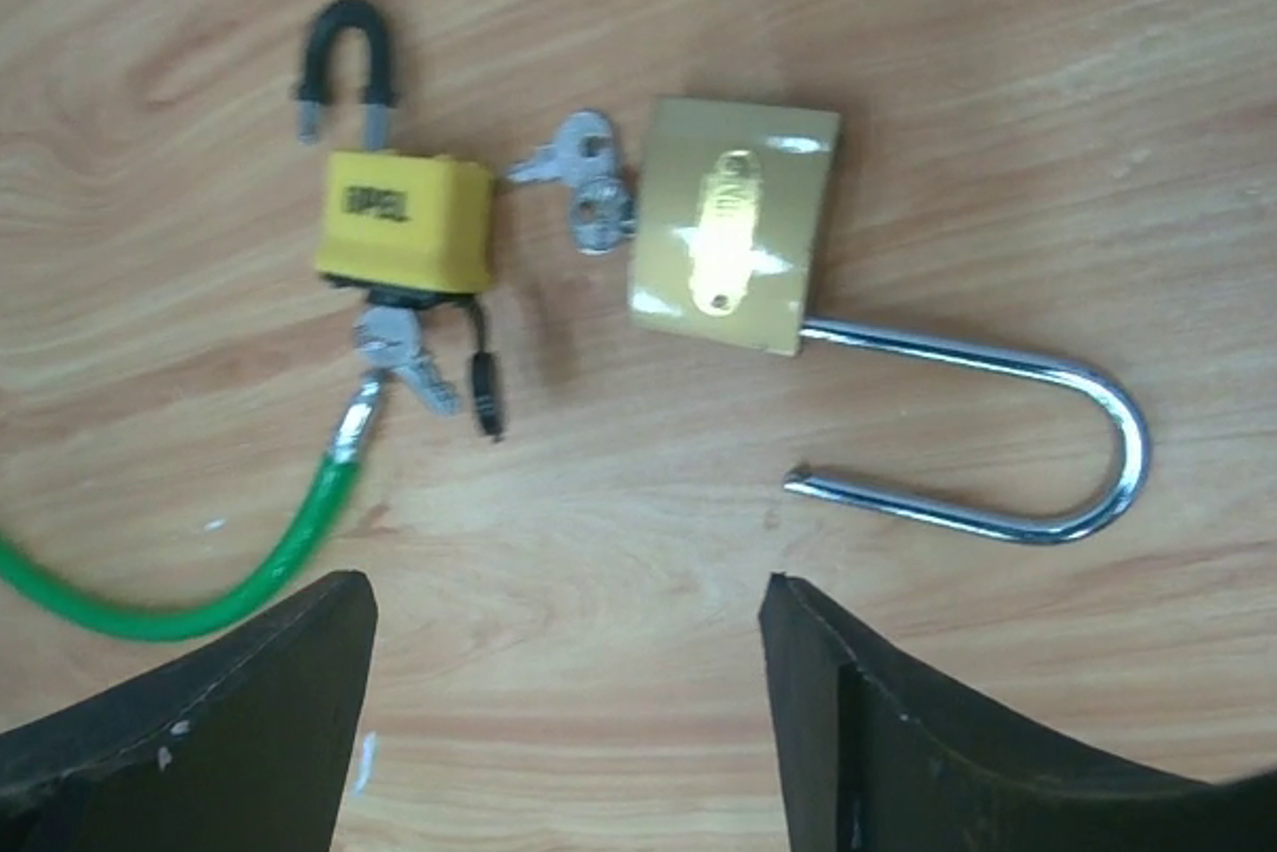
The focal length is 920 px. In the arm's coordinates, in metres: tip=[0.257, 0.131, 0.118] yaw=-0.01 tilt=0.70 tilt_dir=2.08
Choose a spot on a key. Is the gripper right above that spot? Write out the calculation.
Key: pixel (392, 347)
Spot straight below the gripper: (734, 446)
Offset right in the picture ≈ -0.098 m
Offset up in the picture ≈ 0.024 m
Picture right, in the arm's axes = (cos(yaw), sin(yaw)) = (cos(-0.01), sin(-0.01)) = (1.000, -0.010)
Picture up, in the arm's axes = (-sin(yaw), cos(yaw)) = (0.010, 1.000)
Move = offset right × picture right + offset up × picture up = -0.098 × (1.000, -0.010) + 0.024 × (0.010, 1.000) = (-0.098, 0.025) m
Goal = tip + move = (0.257, 0.131) + (-0.098, 0.025) = (0.159, 0.156) m
Length of the move = √((-0.098)² + 0.025²) = 0.101 m
Lined up (within 0.02 m)? 0.101 ≥ 0.02, so no
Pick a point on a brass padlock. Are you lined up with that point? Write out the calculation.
Brass padlock: pixel (736, 173)
Spot straight below the gripper: (734, 446)
Offset right in the picture ≈ 0.003 m
Offset up in the picture ≈ 0.069 m
Picture right, in the arm's axes = (cos(yaw), sin(yaw)) = (cos(-0.01), sin(-0.01)) = (1.000, -0.010)
Picture up, in the arm's axes = (-sin(yaw), cos(yaw)) = (0.010, 1.000)
Move = offset right × picture right + offset up × picture up = 0.003 × (1.000, -0.010) + 0.069 × (0.010, 1.000) = (0.004, 0.069) m
Goal = tip + move = (0.257, 0.131) + (0.004, 0.069) = (0.261, 0.200) m
Length of the move = √(0.004² + 0.069²) = 0.069 m
Lined up (within 0.02 m)? 0.069 ≥ 0.02, so no
